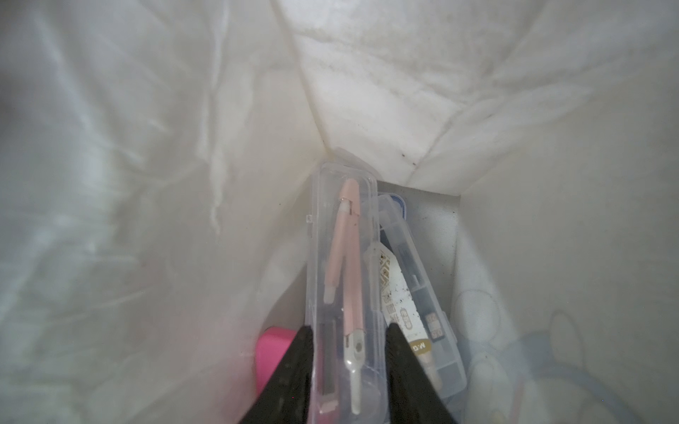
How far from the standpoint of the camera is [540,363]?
0.099 m

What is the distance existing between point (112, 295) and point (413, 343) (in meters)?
0.135

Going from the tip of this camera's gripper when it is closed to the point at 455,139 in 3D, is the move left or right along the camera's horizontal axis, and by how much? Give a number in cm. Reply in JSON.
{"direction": "right", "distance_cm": 4.4}

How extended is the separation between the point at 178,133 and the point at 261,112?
28 mm

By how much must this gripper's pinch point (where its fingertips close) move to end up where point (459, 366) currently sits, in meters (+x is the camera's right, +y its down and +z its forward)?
(0.067, 0.037, 0.045)

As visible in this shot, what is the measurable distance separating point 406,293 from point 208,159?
0.416 feet

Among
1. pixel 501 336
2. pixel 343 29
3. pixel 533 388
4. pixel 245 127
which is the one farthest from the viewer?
pixel 501 336

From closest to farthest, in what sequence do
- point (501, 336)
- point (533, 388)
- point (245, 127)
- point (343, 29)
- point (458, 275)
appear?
point (343, 29) < point (245, 127) < point (533, 388) < point (501, 336) < point (458, 275)

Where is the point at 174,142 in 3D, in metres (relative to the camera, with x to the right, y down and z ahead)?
(-0.045, -0.015, 0.063)

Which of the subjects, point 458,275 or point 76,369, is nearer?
point 76,369

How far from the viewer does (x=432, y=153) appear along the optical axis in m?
0.111

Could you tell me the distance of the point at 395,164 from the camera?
135 millimetres

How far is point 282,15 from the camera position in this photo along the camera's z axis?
0.208ft

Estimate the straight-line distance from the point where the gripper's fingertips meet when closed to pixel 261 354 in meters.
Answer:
0.080

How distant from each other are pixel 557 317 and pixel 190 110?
141 millimetres

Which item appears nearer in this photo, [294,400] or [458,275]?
[294,400]

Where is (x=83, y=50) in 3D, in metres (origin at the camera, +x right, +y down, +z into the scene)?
(-0.045, -0.025, 0.041)

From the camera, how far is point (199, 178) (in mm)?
76

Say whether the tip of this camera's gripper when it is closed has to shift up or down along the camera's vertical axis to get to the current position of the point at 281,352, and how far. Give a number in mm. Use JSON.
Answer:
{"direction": "down", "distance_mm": 28}

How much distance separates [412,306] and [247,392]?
4.33 inches

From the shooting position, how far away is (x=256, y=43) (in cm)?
6.6

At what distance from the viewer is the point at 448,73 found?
6.2 centimetres

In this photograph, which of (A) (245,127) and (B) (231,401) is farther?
(B) (231,401)

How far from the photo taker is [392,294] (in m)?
0.145

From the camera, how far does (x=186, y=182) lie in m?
0.072

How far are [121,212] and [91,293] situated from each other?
20 mm

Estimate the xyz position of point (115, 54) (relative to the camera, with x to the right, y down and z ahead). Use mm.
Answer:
(-43, -27, 45)
